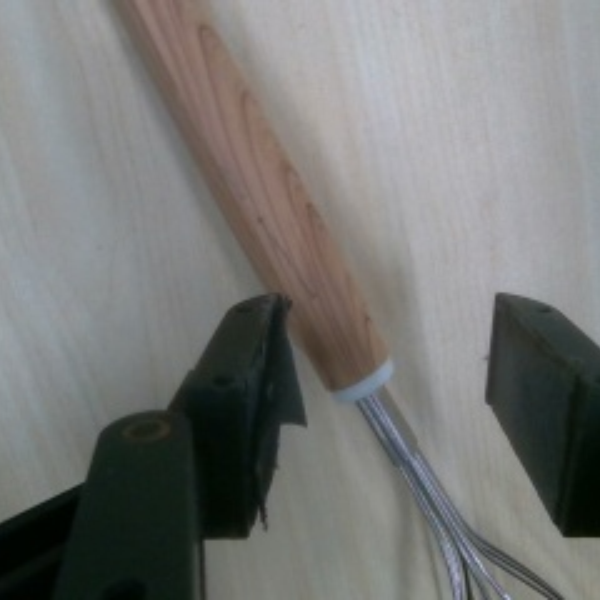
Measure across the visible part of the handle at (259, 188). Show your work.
True span ≈ 1.9 cm
Edge pixels: (223, 209), (293, 170)
Span in pixels = sqrt((293 - 223)^2 + (209 - 170)^2) = 80 px
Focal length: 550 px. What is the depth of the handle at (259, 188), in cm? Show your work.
Distance from the camera = focal length * true span / span in pixels = 550 * 1.9 / 80 = 13.1 cm
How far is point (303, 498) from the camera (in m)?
0.159
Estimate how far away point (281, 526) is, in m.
0.160
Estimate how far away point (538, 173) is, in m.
0.140
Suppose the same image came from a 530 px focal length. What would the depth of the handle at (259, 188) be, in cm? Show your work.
Distance from the camera = focal length * true span / span in pixels = 530 * 1.9 / 80 = 12.6 cm
